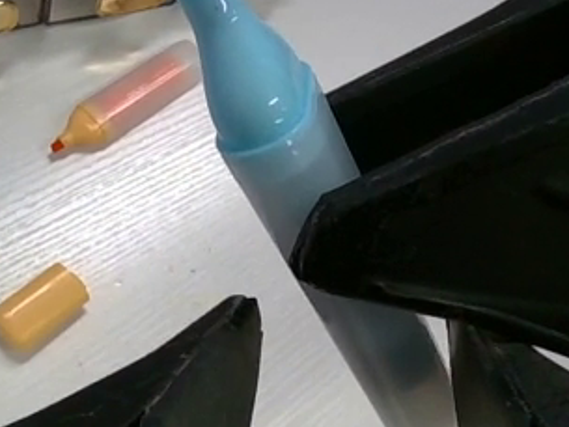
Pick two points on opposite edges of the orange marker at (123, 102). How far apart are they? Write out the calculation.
Actual span ≈ 2.6 cm
Edges: (110, 82), (138, 124)
Apparent span = sqrt((138 - 110)^2 + (124 - 82)^2) = 50 px
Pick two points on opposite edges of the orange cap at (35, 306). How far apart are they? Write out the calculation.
Actual span ≈ 2.8 cm
Edges: (21, 288), (56, 334)
Apparent span = sqrt((56 - 21)^2 + (334 - 288)^2) = 58 px
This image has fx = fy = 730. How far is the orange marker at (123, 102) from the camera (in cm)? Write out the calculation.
Distance = focal length * actual span / apparent span = 730 * 2.6 / 50 = 38.0 cm
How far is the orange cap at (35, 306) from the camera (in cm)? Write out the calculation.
Distance = focal length * actual span / apparent span = 730 * 2.8 / 58 = 35.2 cm
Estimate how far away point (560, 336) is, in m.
0.112
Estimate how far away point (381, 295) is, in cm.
10.6
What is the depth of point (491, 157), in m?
0.097
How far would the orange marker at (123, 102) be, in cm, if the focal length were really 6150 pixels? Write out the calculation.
Distance = focal length * actual span / apparent span = 6150 * 2.6 / 50 = 319.8 cm
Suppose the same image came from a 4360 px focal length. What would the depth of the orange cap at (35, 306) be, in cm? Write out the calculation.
Distance = focal length * actual span / apparent span = 4360 * 2.8 / 58 = 210.5 cm
